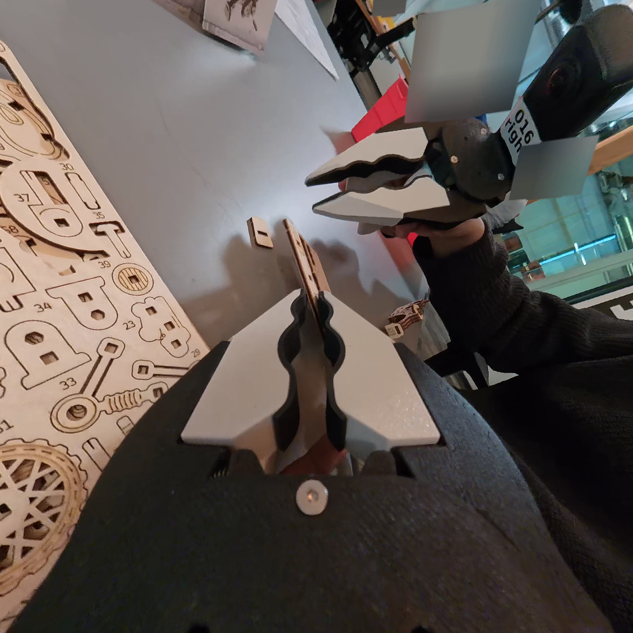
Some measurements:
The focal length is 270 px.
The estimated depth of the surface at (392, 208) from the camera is 18.9 centimetres.
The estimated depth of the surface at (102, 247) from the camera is 10.2 centimetres.
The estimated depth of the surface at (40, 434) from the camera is 7.4 centimetres.
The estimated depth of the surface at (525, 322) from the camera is 36.1 centimetres.
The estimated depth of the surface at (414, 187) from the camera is 19.5 centimetres.
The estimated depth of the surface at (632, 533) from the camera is 20.0 centimetres.
